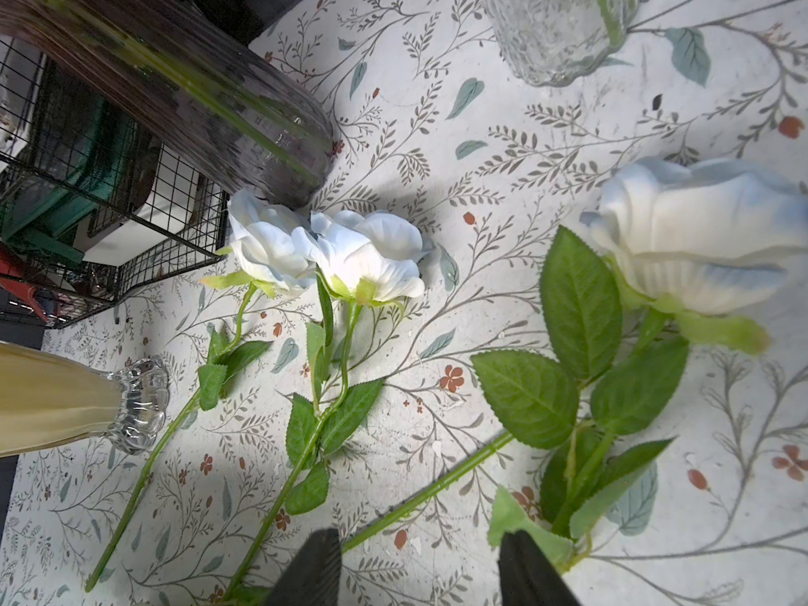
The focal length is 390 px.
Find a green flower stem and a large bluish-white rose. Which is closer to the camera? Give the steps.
Green flower stem: pixel (472, 462), depth ≈ 21.2 cm
Large bluish-white rose: pixel (713, 232), depth ≈ 13.5 cm
Depths: 13.5 < 21.2
Closer: large bluish-white rose
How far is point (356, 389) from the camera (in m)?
0.267
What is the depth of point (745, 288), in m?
0.126
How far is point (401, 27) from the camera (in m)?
0.317
